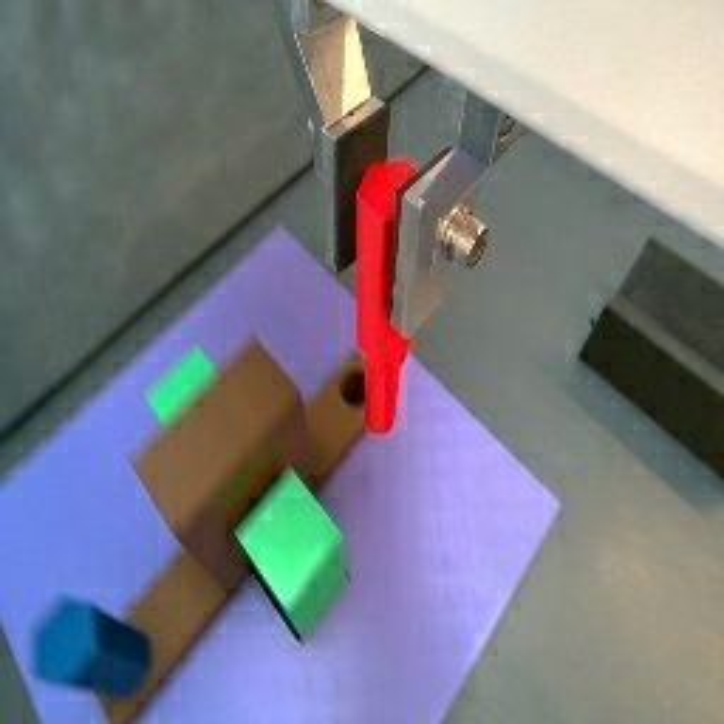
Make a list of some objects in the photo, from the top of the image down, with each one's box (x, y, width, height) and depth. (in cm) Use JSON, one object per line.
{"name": "purple square board", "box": [0, 229, 560, 495], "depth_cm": 23.0}
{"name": "black block", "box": [580, 240, 144, 235], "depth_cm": 28.3}
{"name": "brown block", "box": [133, 342, 175, 249], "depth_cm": 16.5}
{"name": "green block", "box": [147, 348, 71, 79], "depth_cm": 20.8}
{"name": "brown block", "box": [102, 356, 263, 368], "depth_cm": 20.7}
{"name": "green block", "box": [235, 469, 113, 167], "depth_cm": 17.4}

